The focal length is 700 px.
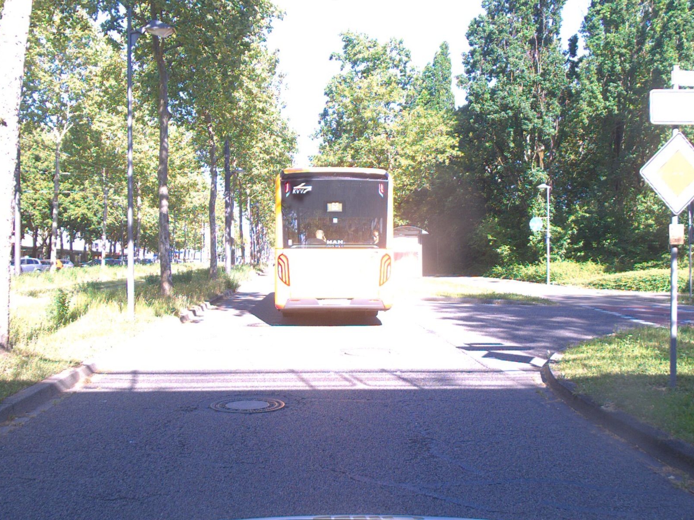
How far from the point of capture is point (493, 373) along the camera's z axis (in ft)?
30.4

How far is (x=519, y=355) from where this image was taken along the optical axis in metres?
10.8

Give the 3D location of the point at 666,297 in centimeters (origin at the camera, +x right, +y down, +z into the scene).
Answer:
(1084, 120, 2403)

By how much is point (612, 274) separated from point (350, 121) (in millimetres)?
21954

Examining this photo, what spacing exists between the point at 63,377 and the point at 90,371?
36.5 inches

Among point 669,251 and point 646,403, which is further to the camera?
point 669,251

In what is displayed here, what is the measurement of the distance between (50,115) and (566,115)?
103 feet

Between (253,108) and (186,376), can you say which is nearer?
(186,376)

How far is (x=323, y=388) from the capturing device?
26.6 feet

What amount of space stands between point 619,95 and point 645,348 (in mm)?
27246

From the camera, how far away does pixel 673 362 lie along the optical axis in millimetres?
8600

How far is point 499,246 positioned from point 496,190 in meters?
7.60

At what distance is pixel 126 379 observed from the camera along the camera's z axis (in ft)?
28.3

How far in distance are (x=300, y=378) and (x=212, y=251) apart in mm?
24450

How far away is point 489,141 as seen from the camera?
3997 cm

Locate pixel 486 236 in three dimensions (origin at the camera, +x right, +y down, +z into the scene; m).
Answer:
(8.74, -1.38, 44.32)

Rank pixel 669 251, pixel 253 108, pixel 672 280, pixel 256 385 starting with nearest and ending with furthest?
1. pixel 256 385
2. pixel 672 280
3. pixel 253 108
4. pixel 669 251

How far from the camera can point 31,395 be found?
7.03 metres

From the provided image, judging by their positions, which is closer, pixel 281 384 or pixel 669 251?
pixel 281 384

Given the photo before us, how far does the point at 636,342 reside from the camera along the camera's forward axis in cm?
1027

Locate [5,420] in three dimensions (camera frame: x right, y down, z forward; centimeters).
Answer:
(-309, 139, 629)

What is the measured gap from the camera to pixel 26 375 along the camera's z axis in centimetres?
768

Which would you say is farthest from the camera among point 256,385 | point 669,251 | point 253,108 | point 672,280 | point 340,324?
point 669,251
